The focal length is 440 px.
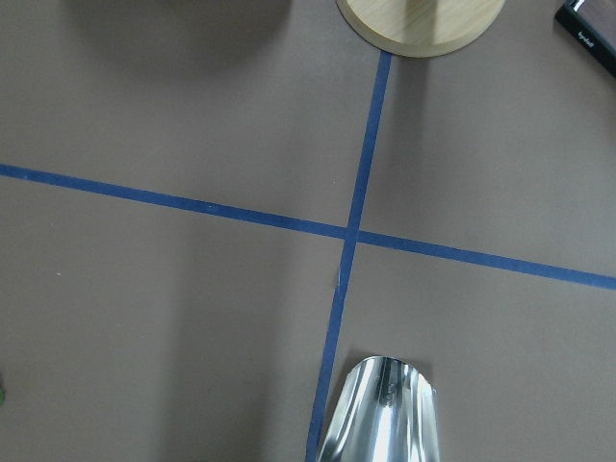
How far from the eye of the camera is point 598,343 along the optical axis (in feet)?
1.194

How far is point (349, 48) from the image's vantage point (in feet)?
1.248

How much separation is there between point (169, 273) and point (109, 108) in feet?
0.505

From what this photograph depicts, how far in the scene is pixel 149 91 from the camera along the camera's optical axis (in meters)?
0.386

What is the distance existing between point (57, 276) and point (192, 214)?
0.130 metres

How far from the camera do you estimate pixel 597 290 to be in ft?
1.199

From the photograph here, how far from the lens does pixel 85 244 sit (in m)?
0.384

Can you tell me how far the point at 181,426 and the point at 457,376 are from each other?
0.235 metres

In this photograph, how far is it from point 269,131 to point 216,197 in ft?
0.239

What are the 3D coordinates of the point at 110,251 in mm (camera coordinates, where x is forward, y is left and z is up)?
(383, 171, -19)

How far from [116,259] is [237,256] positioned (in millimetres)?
104

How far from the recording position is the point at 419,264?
1.221 ft

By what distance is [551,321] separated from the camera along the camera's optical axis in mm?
366

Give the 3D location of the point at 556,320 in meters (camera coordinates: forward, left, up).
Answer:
(0.366, -0.204, -0.075)

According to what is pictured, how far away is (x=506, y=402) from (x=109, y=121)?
41.2 centimetres

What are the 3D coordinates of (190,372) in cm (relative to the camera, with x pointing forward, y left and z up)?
(37.7, 10.1, -12.2)

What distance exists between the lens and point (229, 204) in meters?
0.380

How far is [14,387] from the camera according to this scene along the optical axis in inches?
15.07
